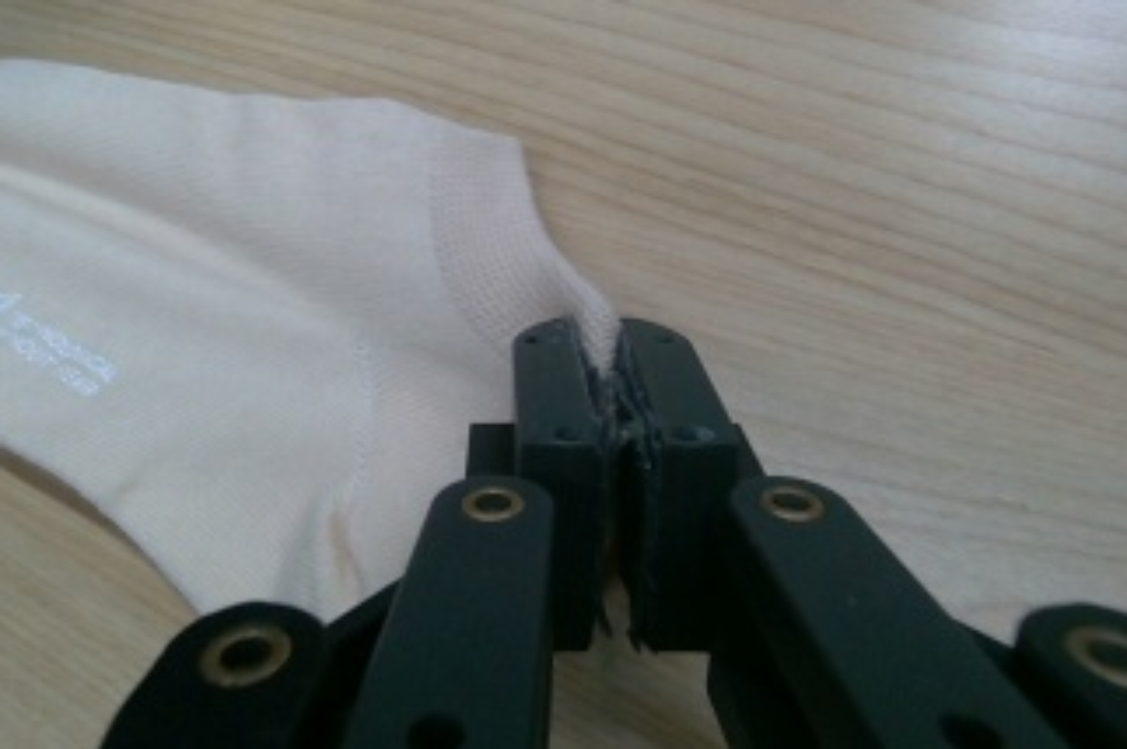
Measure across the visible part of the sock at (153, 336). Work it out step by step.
Actual size ≈ 7.9 cm
Edges: (57, 474), (318, 102)
Apparent size = √((318 − 57)² + (474 − 102)²) = 454 px
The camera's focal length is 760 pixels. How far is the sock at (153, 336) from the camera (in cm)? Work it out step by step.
Depth = focal length × actual size / apparent size = 760 × 7.9 / 454 = 13.2 cm
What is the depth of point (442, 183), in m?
0.12
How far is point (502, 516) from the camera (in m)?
0.07
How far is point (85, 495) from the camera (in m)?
0.11
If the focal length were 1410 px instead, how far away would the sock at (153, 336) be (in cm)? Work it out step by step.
Depth = focal length × actual size / apparent size = 1410 × 7.9 / 454 = 24.5 cm
